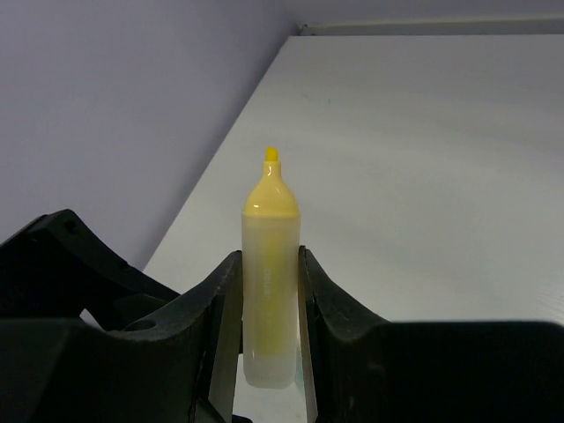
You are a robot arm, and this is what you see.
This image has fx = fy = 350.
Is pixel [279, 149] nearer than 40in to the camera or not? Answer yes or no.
Yes.

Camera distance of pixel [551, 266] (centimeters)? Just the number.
31.6

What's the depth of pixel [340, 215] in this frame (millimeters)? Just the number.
453

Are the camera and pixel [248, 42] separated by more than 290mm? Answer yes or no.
Yes.

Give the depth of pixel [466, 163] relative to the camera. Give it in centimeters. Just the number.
39.7

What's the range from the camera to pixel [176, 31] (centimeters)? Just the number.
55.3

